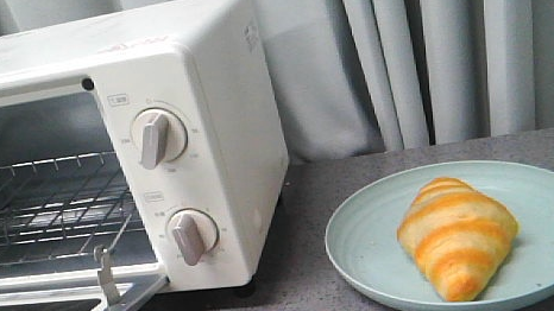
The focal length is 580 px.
Edge to edge, the bread at (457, 230) spans 8 cm.
The camera sees the bread at (457, 230) at a depth of 40 cm.
